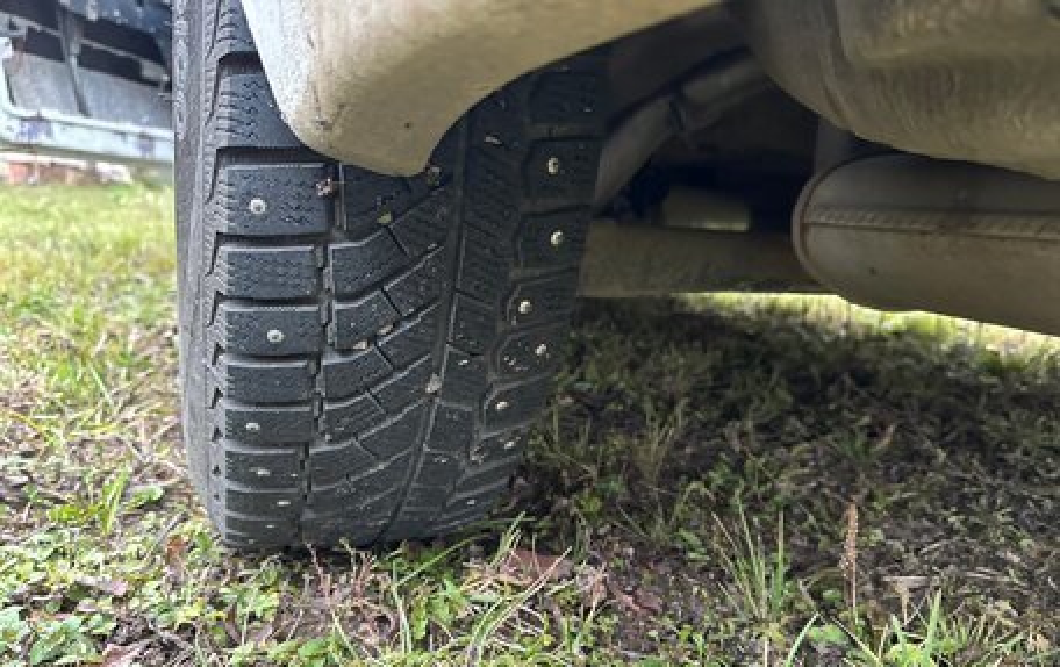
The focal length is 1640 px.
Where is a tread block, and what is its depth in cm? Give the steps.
Pixel: (277, 201)
Edges: (212, 201), (328, 201)
Span in the image = 328 − 212 = 116 px
Physical span ≈ 4.8 cm
Distance = focal length × physical span / span in the image = 1640 × 4.8 / 116 = 67.9 cm
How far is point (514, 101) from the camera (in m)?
0.682
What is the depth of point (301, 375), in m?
0.708
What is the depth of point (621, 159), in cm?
84.2
